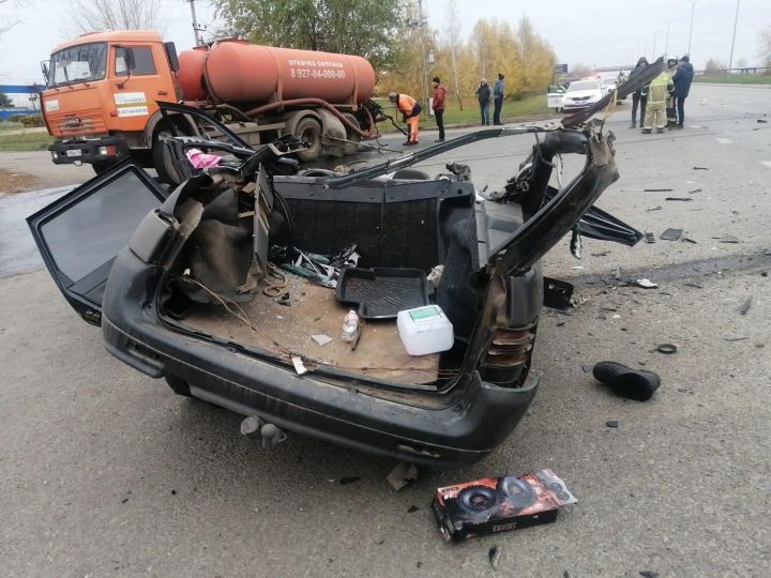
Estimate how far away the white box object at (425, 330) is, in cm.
253.5
